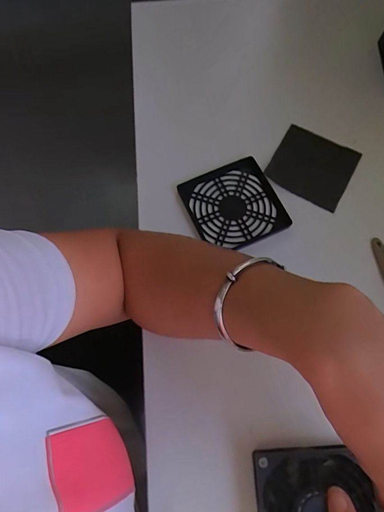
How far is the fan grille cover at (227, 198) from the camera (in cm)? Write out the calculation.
Edge pixels: (193, 224), (273, 189)
True span ~ 10.0 cm
Apparent span = sqrt((273 - 193)**2 + (224 - 189)**2) = 87 px
Focal length ~ 360 px
Distance from the camera = focal length * true span / apparent span = 360 * 10.0 / 87 = 41.4 cm
